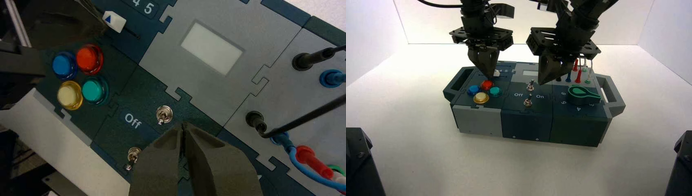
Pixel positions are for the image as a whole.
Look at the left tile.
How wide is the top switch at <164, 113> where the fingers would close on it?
0.7 inches.
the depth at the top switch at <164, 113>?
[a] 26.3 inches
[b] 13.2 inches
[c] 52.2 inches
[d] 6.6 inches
[d] 6.6 inches
